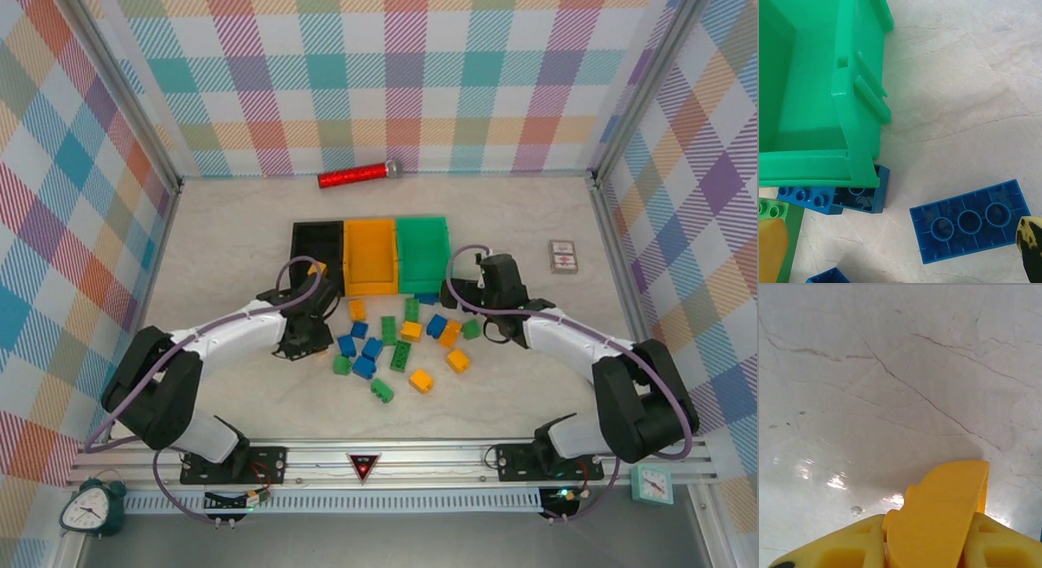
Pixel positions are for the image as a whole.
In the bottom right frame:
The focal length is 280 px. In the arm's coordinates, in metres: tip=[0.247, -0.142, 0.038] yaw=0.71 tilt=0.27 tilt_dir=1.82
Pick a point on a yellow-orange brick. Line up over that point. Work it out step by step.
Yellow-orange brick: pixel (941, 503)
Spot straight below the gripper: (917, 500)
Error right in the picture ≈ 0.005 m
Error up in the picture ≈ 0.015 m
Picture right, in the arm's axes = (cos(yaw), sin(yaw)) = (cos(0.71), sin(0.71)) = (0.758, 0.652)
Picture up, in the arm's axes = (-sin(yaw), cos(yaw)) = (-0.652, 0.758)
Move = error right · picture right + error up · picture up = 0.005 · (0.758, 0.652) + 0.015 · (-0.652, 0.758) = (-0.006, 0.015) m
Target = tip + move = (0.247, -0.142) + (-0.006, 0.015) = (0.241, -0.127) m
Length of the move = √((-0.006)² + 0.015²) = 0.016 m
Lined up to begin with (within 0.02 m)? 0.016 < 0.02, so yes
